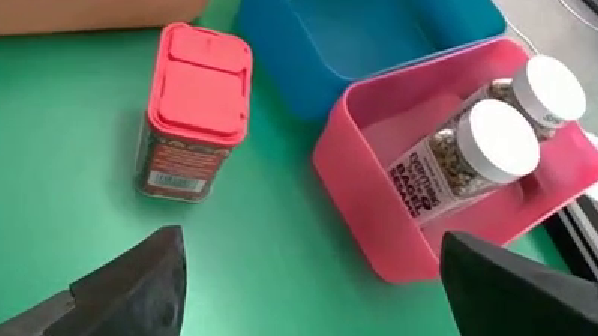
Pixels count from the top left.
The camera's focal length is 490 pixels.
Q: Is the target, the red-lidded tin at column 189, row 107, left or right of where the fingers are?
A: left
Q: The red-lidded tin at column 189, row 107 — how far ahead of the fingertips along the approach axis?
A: 129 mm
